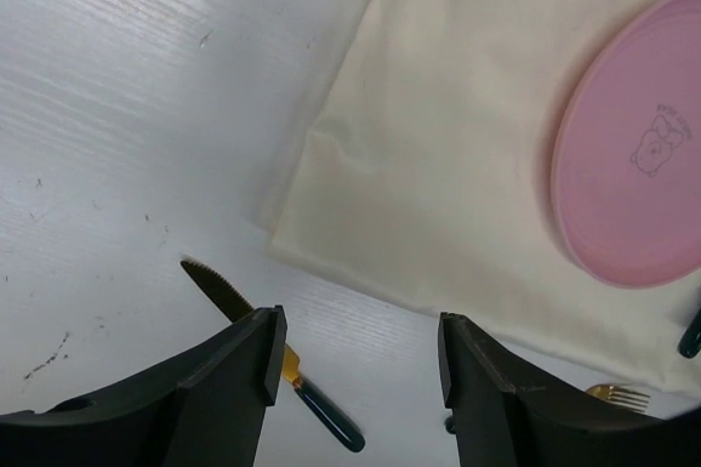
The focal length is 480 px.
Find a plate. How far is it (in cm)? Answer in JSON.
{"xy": [659, 167], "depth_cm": 33.8}
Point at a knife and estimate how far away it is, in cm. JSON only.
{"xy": [214, 285], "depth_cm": 28.2}
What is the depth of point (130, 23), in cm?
21.9
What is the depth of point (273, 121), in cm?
25.5
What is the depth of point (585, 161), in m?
0.317
